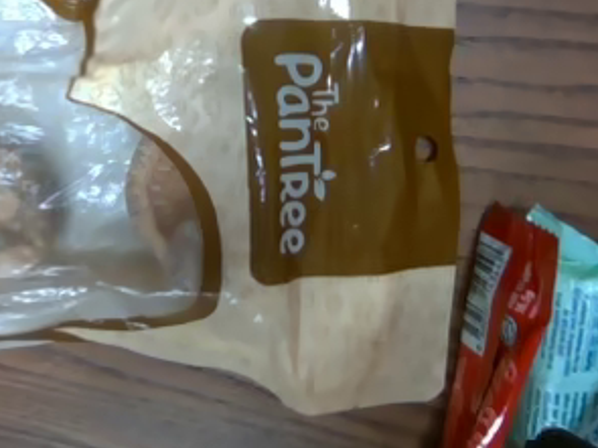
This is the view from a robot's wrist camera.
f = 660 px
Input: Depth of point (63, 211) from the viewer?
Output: From the lens, point (63, 211) is about 182 millimetres away.
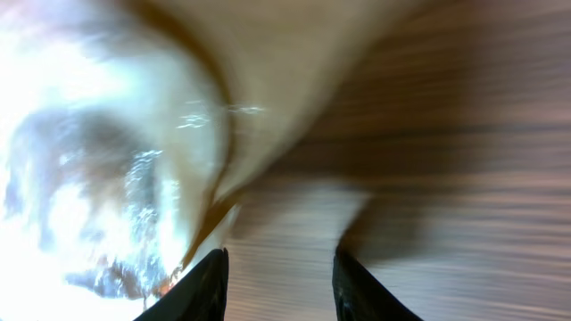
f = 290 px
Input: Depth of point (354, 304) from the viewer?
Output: From the lens, point (354, 304) is about 70 millimetres away.
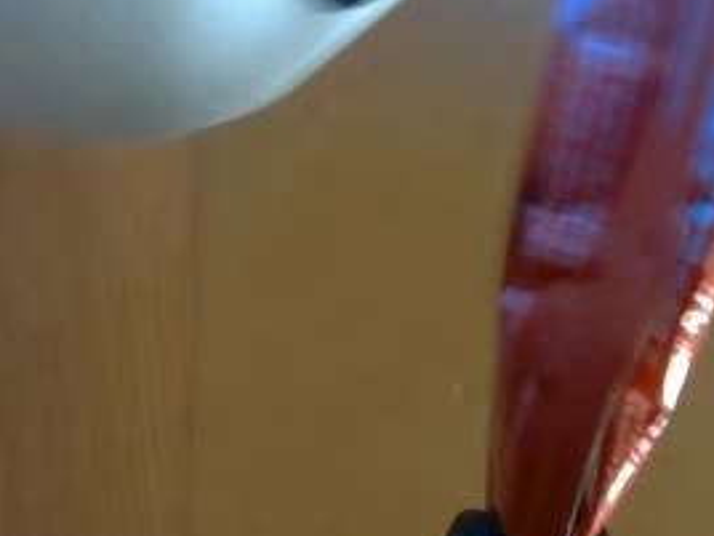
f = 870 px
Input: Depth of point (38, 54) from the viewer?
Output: From the lens, point (38, 54) is about 80 millimetres away.
